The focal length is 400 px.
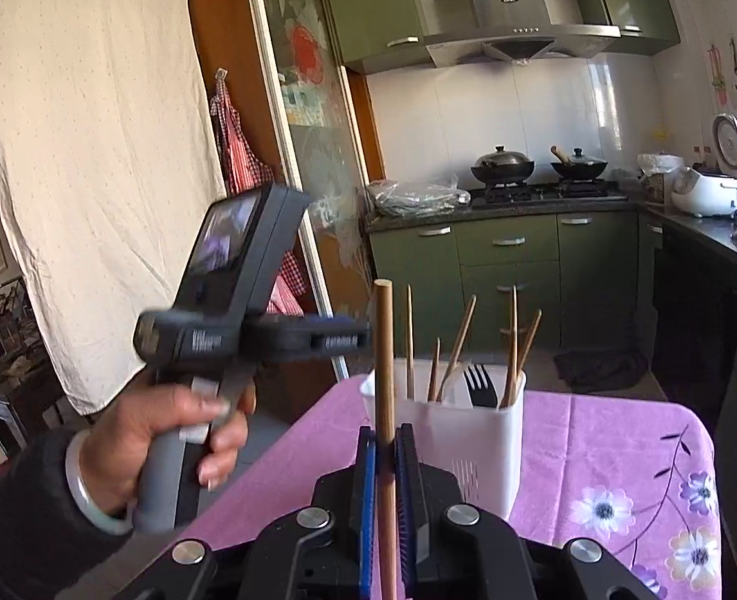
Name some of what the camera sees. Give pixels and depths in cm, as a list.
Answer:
- chopstick (386, 467): 11.5 cm

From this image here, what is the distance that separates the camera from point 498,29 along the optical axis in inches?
57.04

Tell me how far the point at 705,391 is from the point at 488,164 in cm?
134.9

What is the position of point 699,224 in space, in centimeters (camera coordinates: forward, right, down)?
(99.4, 112.7, -30.2)

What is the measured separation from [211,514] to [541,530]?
1.309 ft

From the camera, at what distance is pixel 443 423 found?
314mm

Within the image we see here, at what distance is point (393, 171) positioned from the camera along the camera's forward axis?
88.95 inches

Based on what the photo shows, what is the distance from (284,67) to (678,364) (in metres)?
1.832

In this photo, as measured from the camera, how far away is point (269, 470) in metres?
0.498

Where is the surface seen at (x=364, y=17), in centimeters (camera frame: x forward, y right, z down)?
(162.4, -3.1, -142.8)

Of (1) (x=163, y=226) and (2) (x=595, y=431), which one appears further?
(1) (x=163, y=226)

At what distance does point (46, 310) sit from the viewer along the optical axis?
0.698m

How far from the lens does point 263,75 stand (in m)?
1.140

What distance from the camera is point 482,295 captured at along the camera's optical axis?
6.052 feet

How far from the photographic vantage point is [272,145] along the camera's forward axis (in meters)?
1.275

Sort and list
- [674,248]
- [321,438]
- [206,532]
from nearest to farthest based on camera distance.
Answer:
[206,532]
[321,438]
[674,248]

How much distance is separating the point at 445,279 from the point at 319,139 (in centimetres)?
86.6

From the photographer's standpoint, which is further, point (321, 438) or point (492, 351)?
point (492, 351)
